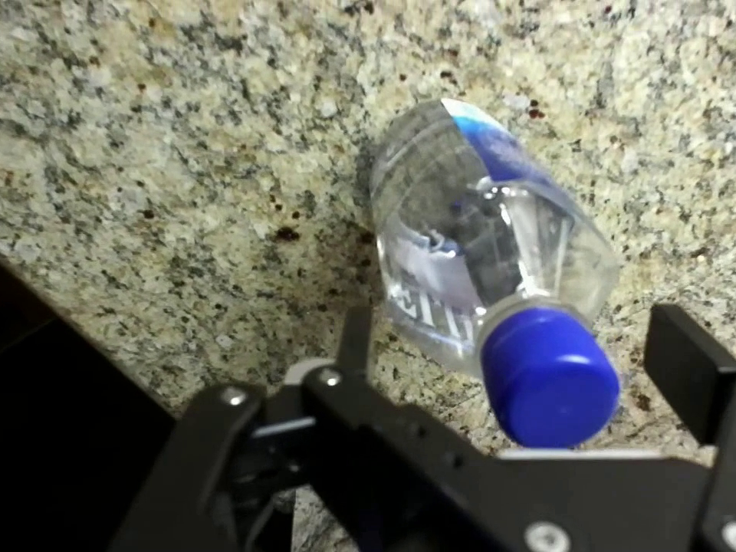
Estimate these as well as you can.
[request] Estimate the distance from the camera to the bottle at (501, 265).
A. 14.8 cm
B. 7.3 cm
[reply] A
[request] the blue cap at (549, 374), width
A. 4.6 cm
B. 2.6 cm
C. 8.1 cm
D. 1.5 cm
[reply] B
